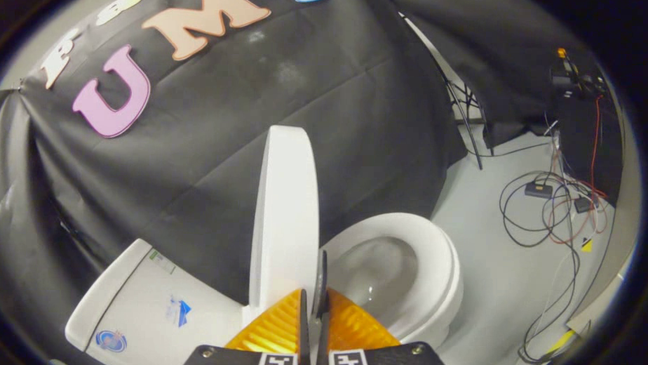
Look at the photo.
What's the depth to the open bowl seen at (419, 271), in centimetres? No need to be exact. 30 centimetres
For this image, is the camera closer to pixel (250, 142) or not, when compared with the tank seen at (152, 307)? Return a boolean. False
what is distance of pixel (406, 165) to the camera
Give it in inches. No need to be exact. 31 inches
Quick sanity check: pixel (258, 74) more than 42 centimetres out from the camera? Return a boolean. True
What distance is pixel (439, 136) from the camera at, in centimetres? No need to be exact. 86 centimetres
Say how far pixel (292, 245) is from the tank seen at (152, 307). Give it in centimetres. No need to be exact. 34 centimetres
